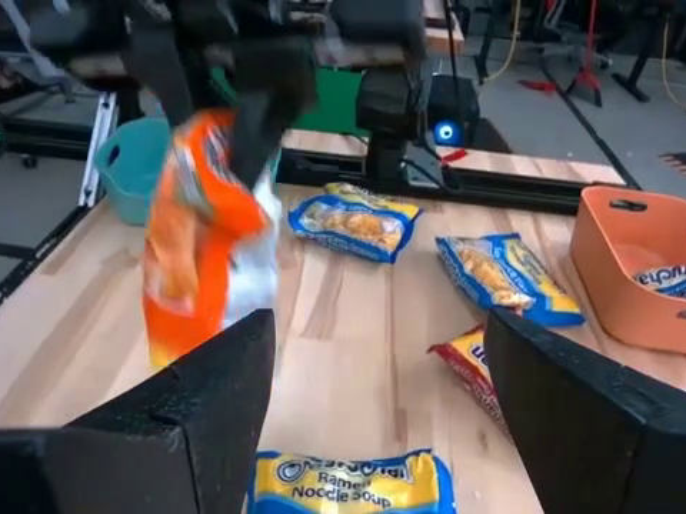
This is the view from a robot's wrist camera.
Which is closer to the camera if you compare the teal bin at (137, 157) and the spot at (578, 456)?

the spot at (578, 456)

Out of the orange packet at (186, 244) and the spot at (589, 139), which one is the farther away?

the spot at (589, 139)

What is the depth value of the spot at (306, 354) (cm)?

42.4 cm

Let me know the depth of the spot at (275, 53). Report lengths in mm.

200 mm

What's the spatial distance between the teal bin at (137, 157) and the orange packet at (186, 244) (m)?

0.485 m

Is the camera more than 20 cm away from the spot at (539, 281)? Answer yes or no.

yes

